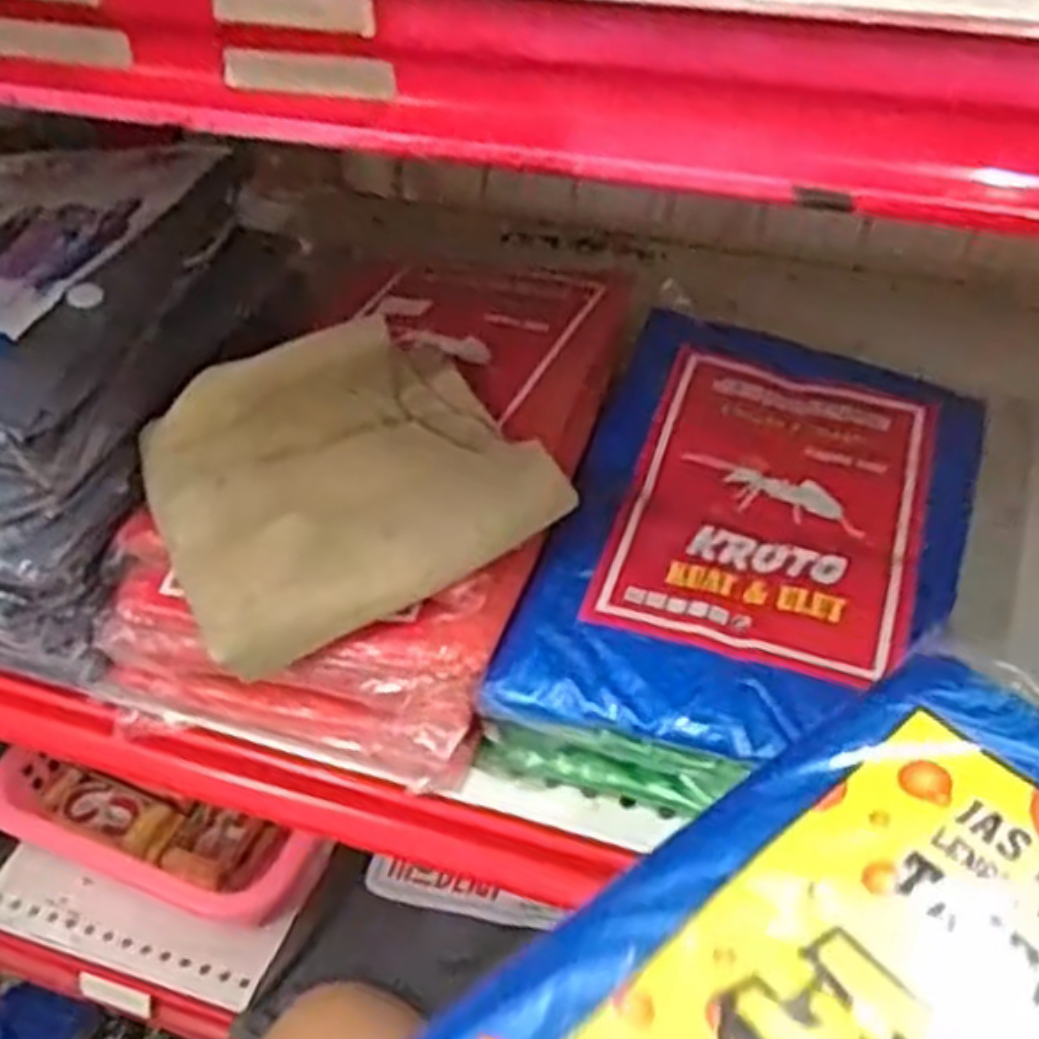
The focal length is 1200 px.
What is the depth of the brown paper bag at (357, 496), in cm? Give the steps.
Edge pixels: (198, 638), (555, 461)
Real size ≈ 12.6 cm
Apparent size = √((555 − 198)² + (638 − 461)²) = 398 px
Distance = focal length × real size / apparent size = 1200 × 12.6 / 398 = 38.0 cm
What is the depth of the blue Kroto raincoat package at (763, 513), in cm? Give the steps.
Edge pixels: (794, 343), (674, 753)
Real size ≈ 14.3 cm
Apparent size = √((794 − 674)² + (753 − 343)²) = 427 px
Distance = focal length × real size / apparent size = 1200 × 14.3 / 427 = 40.2 cm
